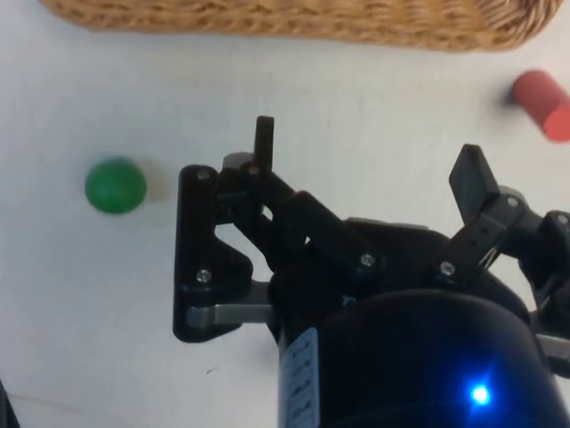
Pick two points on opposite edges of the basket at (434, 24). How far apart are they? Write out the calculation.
Real size ≈ 27.3 cm
Edges: (82, 25), (544, 25)
Apparent size = 544 - 82 = 462 px
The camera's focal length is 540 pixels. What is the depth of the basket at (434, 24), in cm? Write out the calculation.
Distance from the camera = focal length × real size / apparent size = 540 × 27.3 / 462 = 31.9 cm
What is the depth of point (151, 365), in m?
0.56
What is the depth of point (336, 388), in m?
0.11
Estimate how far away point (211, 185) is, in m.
0.17
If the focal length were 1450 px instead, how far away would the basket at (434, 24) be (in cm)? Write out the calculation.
Distance from the camera = focal length × real size / apparent size = 1450 × 27.3 / 462 = 85.7 cm
